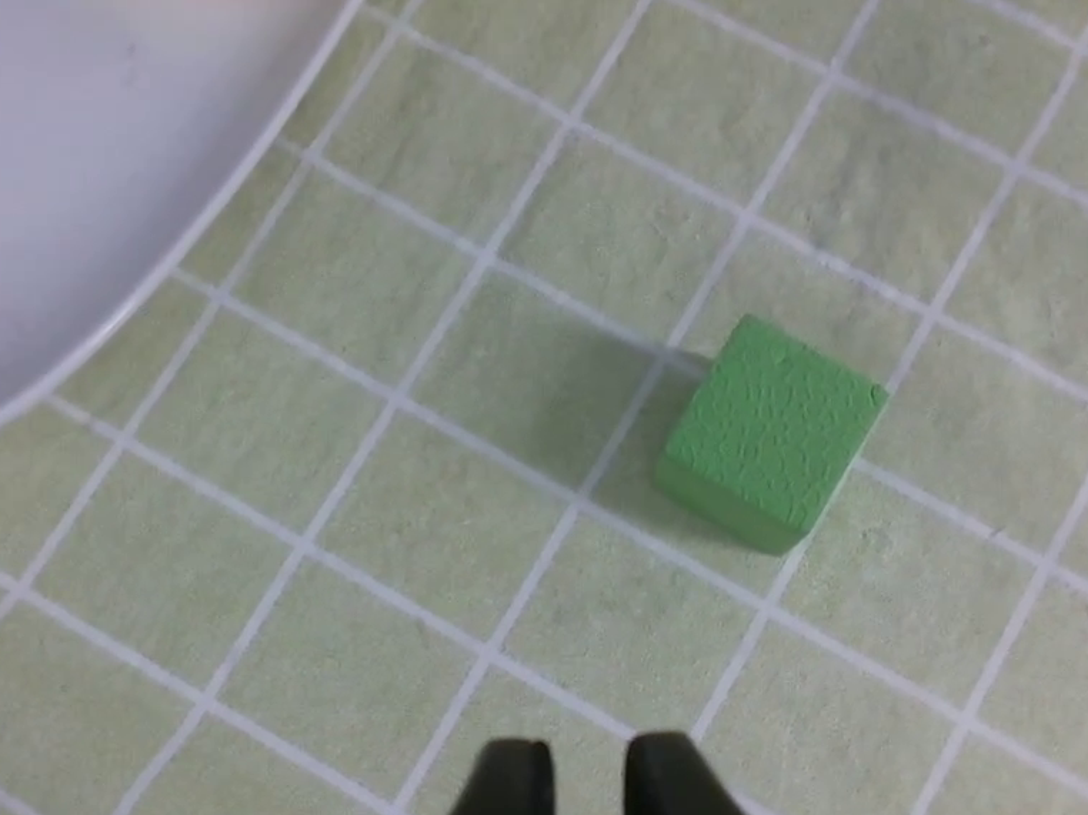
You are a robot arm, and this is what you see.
required jaw opening for the green cube - 31 mm
the green cube observed depth - 245 mm
